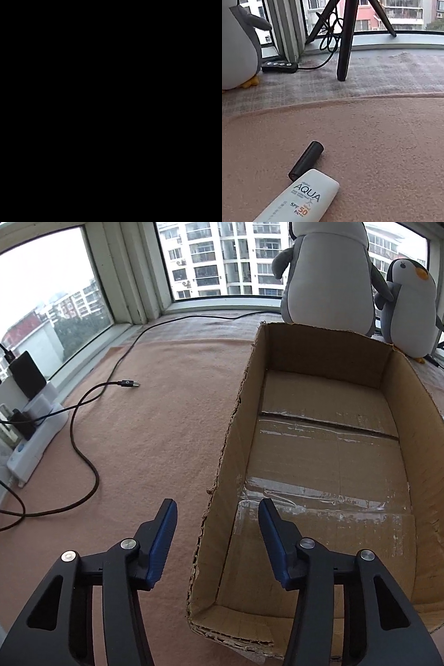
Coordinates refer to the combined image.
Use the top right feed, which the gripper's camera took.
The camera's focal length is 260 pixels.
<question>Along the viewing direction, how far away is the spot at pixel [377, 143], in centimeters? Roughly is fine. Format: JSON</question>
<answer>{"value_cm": 31}</answer>
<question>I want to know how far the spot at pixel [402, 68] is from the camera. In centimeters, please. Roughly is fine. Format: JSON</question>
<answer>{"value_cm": 47}</answer>
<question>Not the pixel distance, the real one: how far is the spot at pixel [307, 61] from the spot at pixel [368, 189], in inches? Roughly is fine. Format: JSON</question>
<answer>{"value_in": 12}</answer>
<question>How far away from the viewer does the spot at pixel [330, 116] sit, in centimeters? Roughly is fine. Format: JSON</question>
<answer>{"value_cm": 36}</answer>
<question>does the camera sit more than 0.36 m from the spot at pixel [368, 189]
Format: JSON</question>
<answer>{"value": false}</answer>
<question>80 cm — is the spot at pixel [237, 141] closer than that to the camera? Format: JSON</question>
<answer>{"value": true}</answer>
